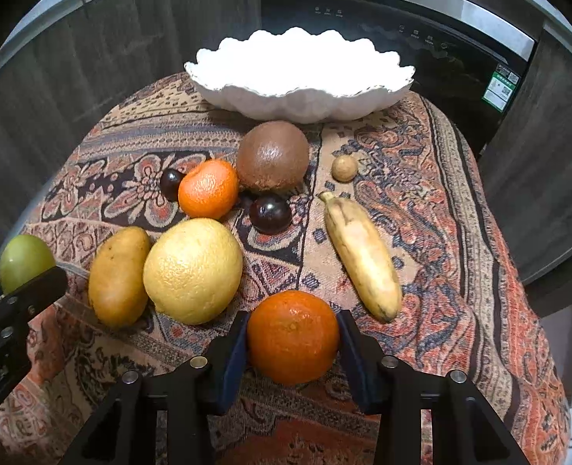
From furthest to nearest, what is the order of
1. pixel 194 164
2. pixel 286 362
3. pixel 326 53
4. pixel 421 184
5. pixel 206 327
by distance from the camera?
pixel 326 53 → pixel 194 164 → pixel 421 184 → pixel 206 327 → pixel 286 362

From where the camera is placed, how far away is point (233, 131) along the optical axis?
24.6 centimetres

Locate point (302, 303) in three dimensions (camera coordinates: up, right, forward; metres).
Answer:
(-0.031, 0.007, 0.103)

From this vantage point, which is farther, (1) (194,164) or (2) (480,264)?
(1) (194,164)

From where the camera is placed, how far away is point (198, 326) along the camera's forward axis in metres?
0.136

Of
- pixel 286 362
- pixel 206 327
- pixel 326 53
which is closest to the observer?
pixel 286 362

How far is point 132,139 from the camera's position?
0.254 metres

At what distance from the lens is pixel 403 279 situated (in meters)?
0.149

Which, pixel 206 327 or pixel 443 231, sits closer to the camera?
pixel 206 327

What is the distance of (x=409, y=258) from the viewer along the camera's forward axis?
157 mm

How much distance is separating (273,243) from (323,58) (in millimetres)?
338

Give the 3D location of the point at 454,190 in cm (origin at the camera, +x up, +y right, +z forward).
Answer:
(4.7, 16.9, 19.8)

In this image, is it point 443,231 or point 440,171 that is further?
point 440,171

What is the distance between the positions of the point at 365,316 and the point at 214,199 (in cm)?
12.5

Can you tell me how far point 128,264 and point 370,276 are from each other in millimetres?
150

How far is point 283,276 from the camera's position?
0.153 m

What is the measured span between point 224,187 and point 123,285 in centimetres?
9.2

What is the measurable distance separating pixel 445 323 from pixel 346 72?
31.3 cm

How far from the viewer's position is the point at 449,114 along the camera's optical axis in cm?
34.5

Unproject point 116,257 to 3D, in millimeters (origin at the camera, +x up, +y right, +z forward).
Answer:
(-14, -112, 129)

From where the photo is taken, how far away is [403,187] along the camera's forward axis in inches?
7.85

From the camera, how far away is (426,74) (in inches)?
12.61

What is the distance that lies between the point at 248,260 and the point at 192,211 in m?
0.053
